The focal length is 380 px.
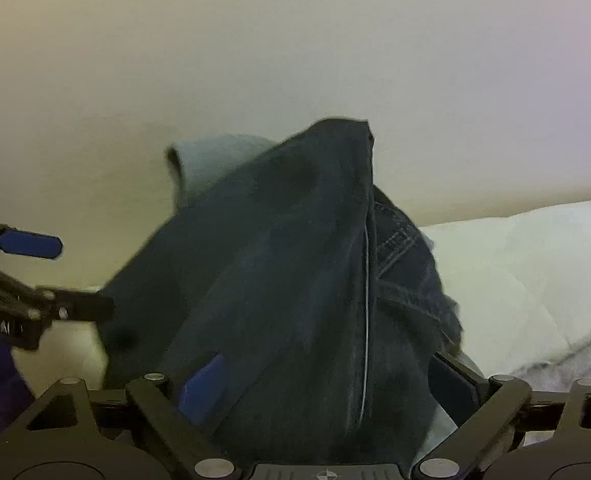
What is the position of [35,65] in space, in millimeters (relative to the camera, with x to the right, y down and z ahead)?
(-313, -217, 346)

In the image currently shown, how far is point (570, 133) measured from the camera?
559 mm

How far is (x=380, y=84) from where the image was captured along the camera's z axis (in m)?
0.460

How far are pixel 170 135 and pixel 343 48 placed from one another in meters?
0.234

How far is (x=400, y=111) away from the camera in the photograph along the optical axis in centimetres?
48.1

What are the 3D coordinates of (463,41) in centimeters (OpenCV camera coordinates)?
(23.0, -28.7, 45.3)

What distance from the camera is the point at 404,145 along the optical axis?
0.505 metres

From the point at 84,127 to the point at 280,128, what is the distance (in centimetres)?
24.2

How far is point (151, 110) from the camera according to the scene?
412mm

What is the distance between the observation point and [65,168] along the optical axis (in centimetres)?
41.1

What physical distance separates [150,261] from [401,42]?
399 millimetres

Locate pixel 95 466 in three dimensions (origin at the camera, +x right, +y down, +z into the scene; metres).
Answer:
(-0.037, 0.039, 0.053)

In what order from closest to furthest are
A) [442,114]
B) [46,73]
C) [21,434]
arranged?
[21,434]
[46,73]
[442,114]

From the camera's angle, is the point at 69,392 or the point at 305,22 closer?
the point at 69,392

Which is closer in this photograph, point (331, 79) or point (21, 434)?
point (21, 434)

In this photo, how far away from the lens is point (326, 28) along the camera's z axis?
415 millimetres

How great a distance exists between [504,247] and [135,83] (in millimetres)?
543

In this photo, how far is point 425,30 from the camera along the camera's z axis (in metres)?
0.437

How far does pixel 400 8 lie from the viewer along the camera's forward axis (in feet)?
1.371

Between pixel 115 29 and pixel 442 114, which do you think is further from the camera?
pixel 442 114

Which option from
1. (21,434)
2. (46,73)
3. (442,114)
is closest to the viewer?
(21,434)

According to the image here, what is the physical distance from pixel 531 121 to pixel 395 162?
0.880 ft

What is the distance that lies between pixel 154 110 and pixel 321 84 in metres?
0.202
